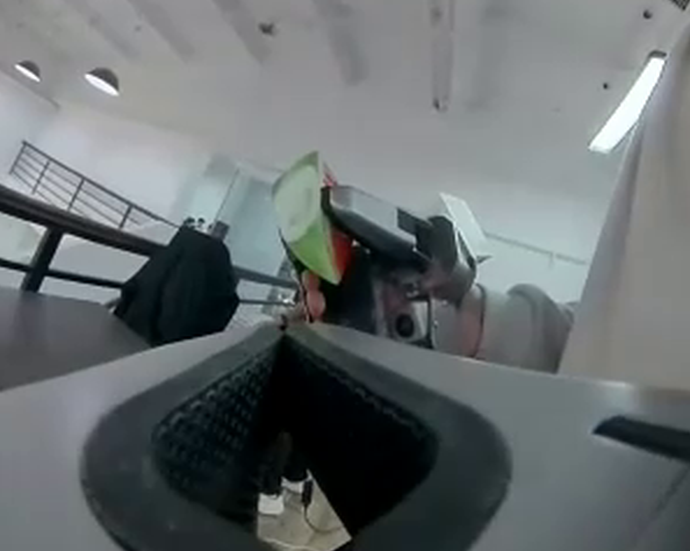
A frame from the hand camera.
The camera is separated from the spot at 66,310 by 91.9 cm.
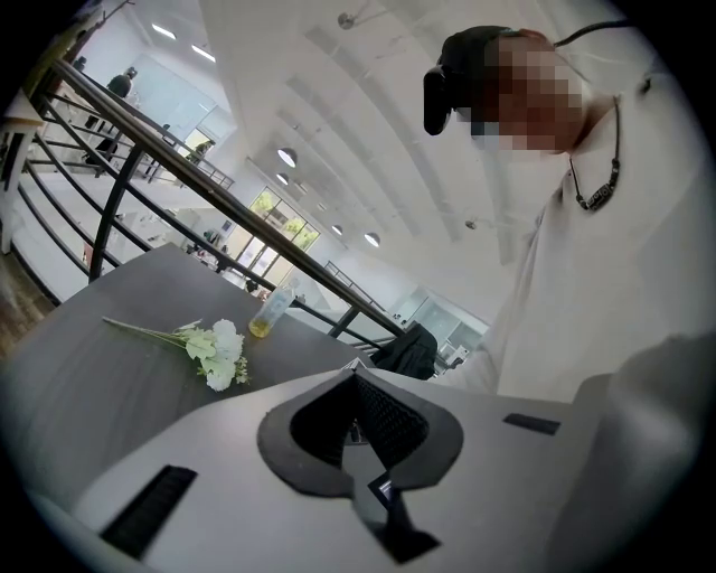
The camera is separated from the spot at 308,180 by 545.6 cm.
